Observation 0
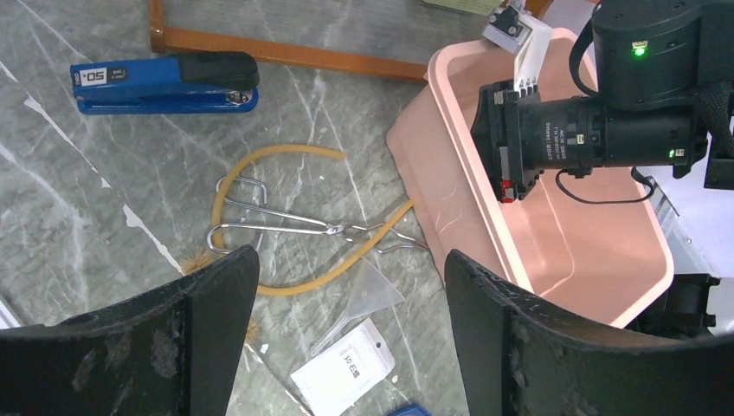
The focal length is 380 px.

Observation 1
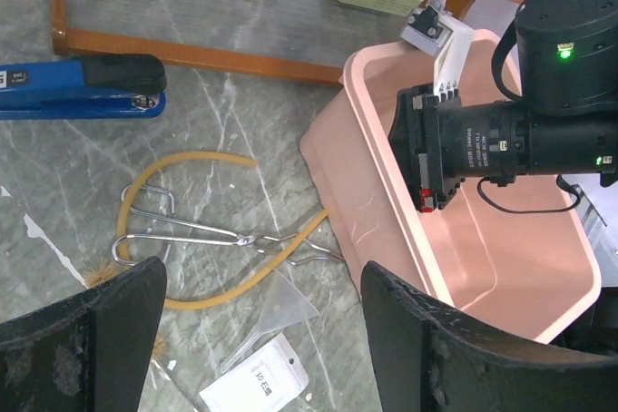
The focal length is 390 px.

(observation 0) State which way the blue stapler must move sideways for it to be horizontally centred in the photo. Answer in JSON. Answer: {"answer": "right"}
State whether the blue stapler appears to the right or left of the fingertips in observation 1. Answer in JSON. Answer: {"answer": "left"}
